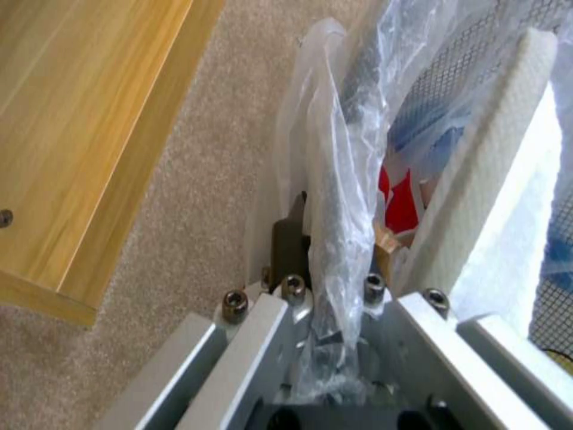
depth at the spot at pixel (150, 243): 327 millimetres.
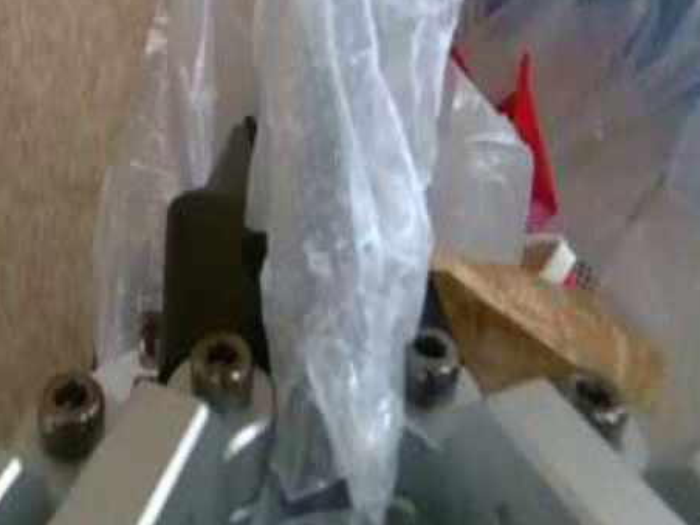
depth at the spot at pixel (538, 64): 230 millimetres.
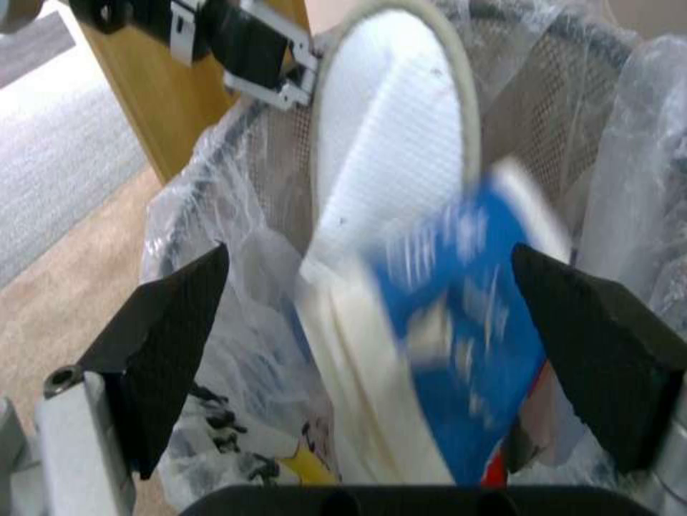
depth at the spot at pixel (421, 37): 134 millimetres.
